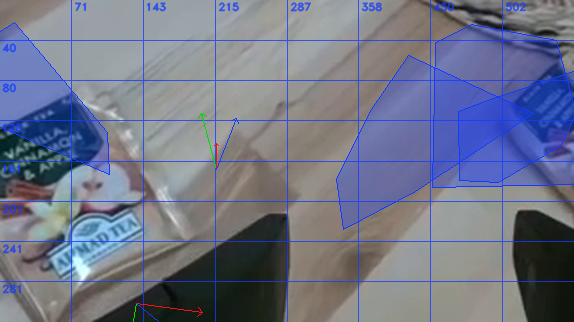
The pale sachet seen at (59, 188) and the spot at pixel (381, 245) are 13.1 cm apart.
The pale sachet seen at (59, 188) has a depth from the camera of 22.3 cm.
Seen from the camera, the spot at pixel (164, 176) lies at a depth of 23.5 cm.
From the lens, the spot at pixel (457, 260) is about 24.4 cm away.
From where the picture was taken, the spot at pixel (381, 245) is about 24.1 cm away.
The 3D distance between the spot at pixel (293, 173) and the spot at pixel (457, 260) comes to 8.3 cm.
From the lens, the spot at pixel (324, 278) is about 23.3 cm away.
